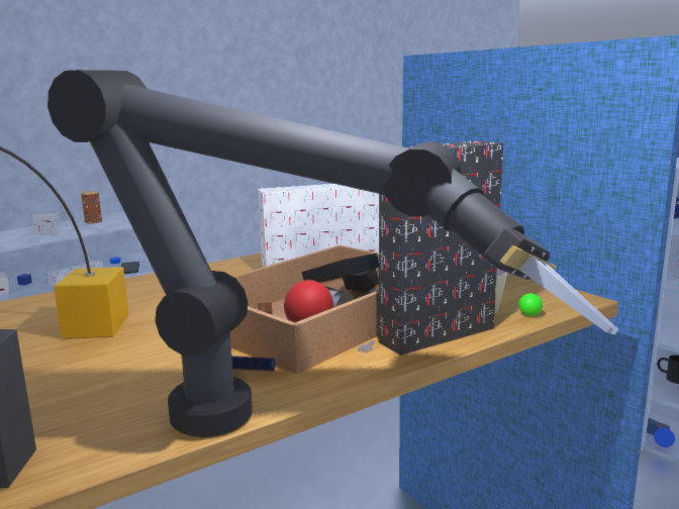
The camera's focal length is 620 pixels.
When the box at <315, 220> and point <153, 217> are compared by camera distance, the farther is the box at <315, 220>.
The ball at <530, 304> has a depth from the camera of 1093 mm.
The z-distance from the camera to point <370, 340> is 1018 mm.
